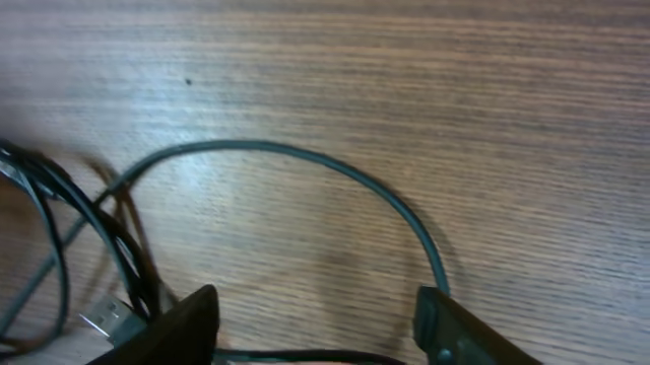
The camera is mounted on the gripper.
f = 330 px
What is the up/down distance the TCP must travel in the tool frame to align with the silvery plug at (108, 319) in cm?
Estimate: 4.0 cm down.

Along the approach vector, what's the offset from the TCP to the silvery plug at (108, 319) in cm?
Something like 2.9 cm.

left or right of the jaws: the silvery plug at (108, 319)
My answer: left.

